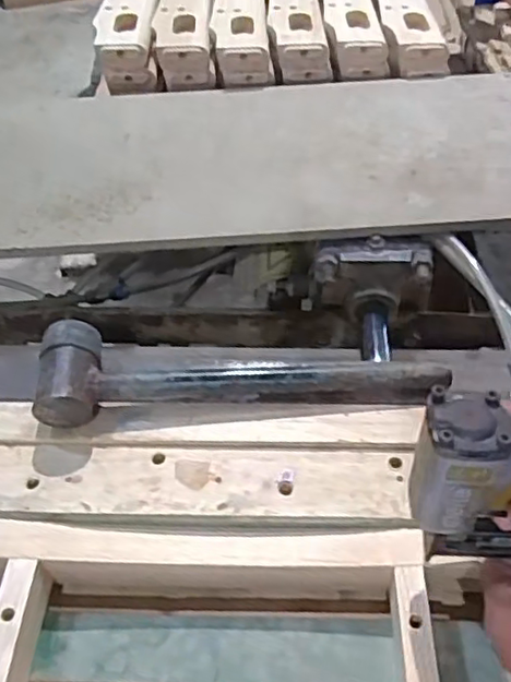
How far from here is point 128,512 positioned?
20.14 inches

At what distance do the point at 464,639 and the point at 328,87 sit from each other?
2.026 ft

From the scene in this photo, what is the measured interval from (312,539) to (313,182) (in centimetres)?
36.4

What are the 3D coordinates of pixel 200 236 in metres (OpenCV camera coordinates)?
(-0.053, -0.101, 0.654)

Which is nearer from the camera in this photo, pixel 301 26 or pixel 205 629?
pixel 205 629

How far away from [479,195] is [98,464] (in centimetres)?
43.9

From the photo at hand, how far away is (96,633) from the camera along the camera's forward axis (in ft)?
1.650

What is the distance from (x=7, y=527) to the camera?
50.8 centimetres

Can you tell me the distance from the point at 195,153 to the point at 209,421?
13.06 inches

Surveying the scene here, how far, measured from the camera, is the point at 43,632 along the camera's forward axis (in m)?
0.504

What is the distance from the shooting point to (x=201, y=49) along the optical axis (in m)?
0.847

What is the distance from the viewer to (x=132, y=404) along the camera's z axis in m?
0.570

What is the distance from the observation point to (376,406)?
1.836 feet

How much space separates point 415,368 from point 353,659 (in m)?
0.219

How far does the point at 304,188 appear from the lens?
0.690 meters

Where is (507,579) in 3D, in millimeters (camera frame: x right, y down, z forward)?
(157, 148, 431)

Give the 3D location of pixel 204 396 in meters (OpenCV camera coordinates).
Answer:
(-0.041, 0.045, 0.562)

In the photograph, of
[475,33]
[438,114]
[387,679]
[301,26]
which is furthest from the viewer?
[475,33]

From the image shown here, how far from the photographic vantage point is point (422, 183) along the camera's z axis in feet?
2.276

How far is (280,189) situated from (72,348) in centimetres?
26.9

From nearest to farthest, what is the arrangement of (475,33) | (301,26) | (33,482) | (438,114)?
(33,482) → (438,114) → (301,26) → (475,33)

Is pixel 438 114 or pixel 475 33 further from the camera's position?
pixel 475 33

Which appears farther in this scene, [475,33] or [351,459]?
[475,33]
